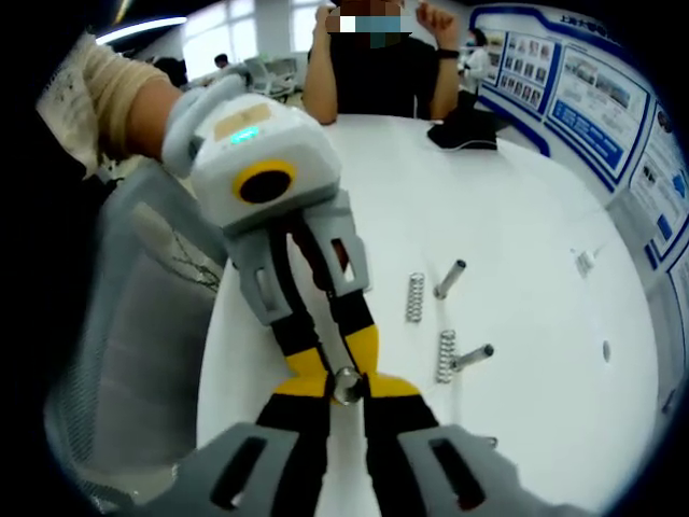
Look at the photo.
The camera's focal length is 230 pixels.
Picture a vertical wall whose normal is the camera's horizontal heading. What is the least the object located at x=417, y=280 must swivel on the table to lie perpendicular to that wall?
15°
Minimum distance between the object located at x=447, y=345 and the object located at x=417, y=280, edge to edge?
2.5 cm
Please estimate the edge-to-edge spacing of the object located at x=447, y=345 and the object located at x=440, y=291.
3.7 cm
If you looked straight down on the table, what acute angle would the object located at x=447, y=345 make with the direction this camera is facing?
14°
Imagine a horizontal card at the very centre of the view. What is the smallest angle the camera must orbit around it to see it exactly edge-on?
54°
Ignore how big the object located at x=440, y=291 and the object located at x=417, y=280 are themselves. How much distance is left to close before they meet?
1.2 cm
